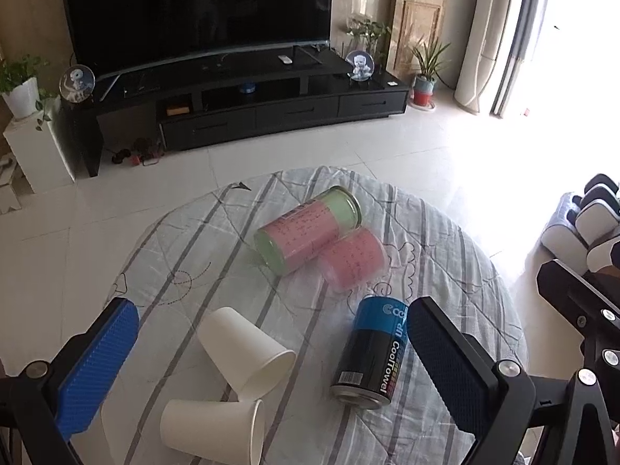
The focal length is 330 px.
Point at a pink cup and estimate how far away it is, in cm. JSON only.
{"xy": [354, 259], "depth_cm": 36.9}
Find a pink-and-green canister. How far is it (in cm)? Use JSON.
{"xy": [308, 228], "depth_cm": 39.2}
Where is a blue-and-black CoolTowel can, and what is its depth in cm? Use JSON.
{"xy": [375, 355], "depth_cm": 28.1}
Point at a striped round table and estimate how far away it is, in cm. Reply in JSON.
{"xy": [461, 259], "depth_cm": 42.0}
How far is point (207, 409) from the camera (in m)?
0.25
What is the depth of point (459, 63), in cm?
227.4
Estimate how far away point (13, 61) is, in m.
1.31
